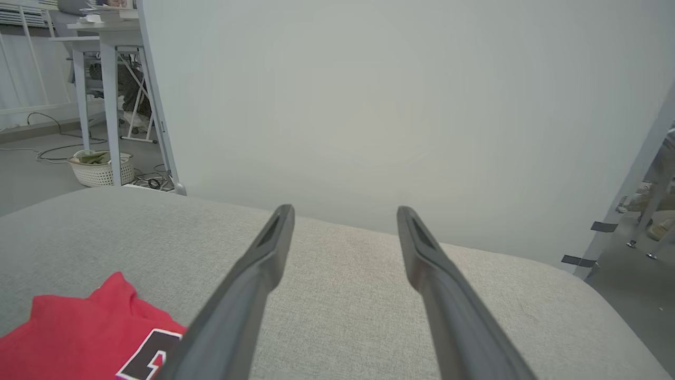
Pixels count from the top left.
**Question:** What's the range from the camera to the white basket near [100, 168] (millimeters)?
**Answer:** The camera is 1242 mm from the white basket near [100, 168].

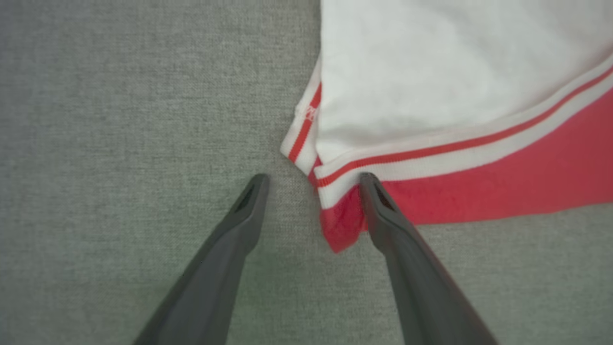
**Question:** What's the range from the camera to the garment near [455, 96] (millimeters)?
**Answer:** The camera is 98 mm from the garment near [455, 96].

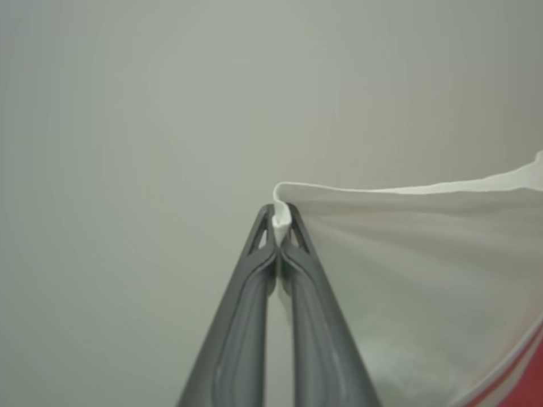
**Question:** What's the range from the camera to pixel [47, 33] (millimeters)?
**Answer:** The camera is 338 mm from pixel [47, 33].

